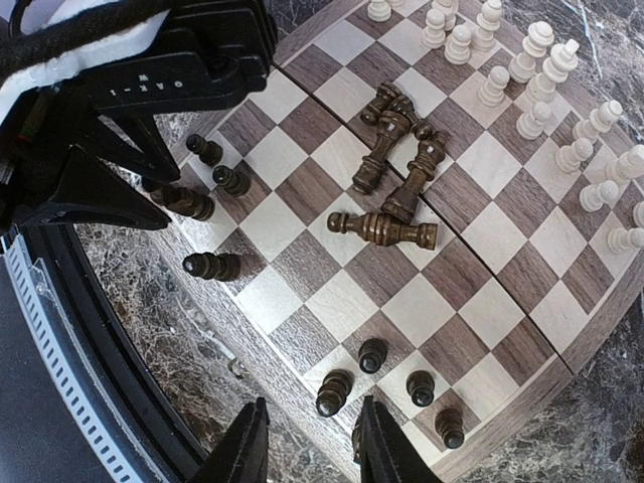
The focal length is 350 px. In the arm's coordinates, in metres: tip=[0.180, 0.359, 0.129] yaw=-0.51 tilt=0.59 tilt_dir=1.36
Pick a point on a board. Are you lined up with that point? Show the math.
Board: pixel (490, 311)
Where the gripper would land: (347, 354)
Offset right in the image ≈ 0.080 m
Offset up in the image ≈ 0.023 m
Image right, in the arm's axes = (cos(yaw), sin(yaw)) = (cos(-0.51), sin(-0.51)) = (0.873, -0.488)
Image up, in the arm's axes = (-sin(yaw), cos(yaw)) = (0.488, 0.873)
Move = offset right × image right + offset up × image up = 0.080 × (0.873, -0.488) + 0.023 × (0.488, 0.873) = (0.081, -0.019) m
Target = tip + move = (0.180, 0.359) + (0.081, -0.019) = (0.261, 0.340) m
Distance to move = √(0.081² + (-0.019)²) = 0.083 m
Lined up (within 0.02 m)? 0.083 ≥ 0.02, so no
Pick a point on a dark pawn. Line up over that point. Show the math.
Dark pawn: pixel (204, 266)
Where the gripper would land: (347, 354)
Offset right in the image ≈ -0.069 m
Offset up in the image ≈ 0.049 m
Image right, in the arm's axes = (cos(yaw), sin(yaw)) = (cos(-0.51), sin(-0.51)) = (0.873, -0.488)
Image up, in the arm's axes = (-sin(yaw), cos(yaw)) = (0.488, 0.873)
Move = offset right × image right + offset up × image up = -0.069 × (0.873, -0.488) + 0.049 × (0.488, 0.873) = (-0.036, 0.076) m
Target = tip + move = (0.180, 0.359) + (-0.036, 0.076) = (0.144, 0.435) m
Distance to move = √((-0.036)² + 0.076²) = 0.084 m
Lined up to begin with (within 0.02 m)? 0.084 ≥ 0.02, so no
